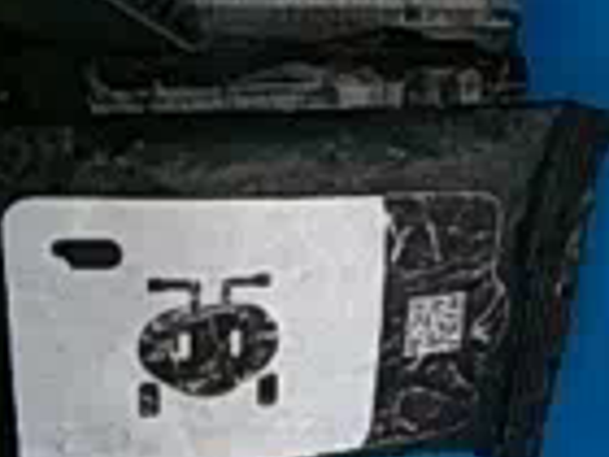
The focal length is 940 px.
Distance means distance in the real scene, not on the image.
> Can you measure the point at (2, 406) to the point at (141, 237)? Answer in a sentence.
distance from the point at (2, 406) to the point at (141, 237) is roughly 1.7 in
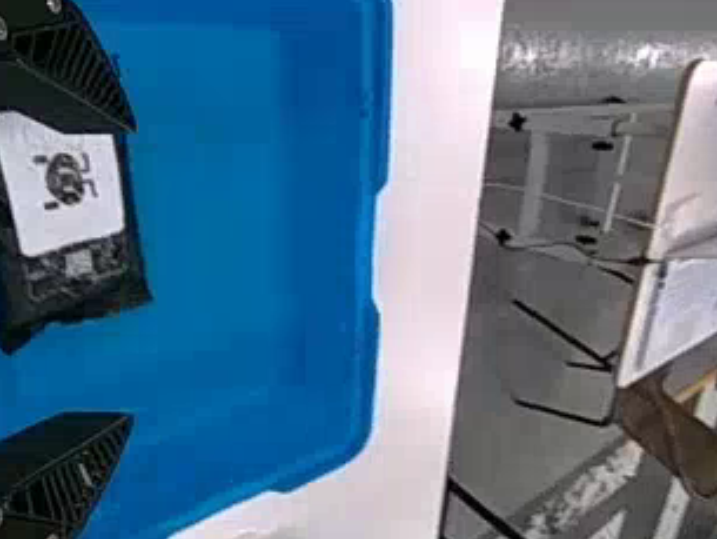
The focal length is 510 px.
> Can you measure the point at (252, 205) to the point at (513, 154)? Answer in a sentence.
distance from the point at (252, 205) to the point at (513, 154) is roughly 60.7 in
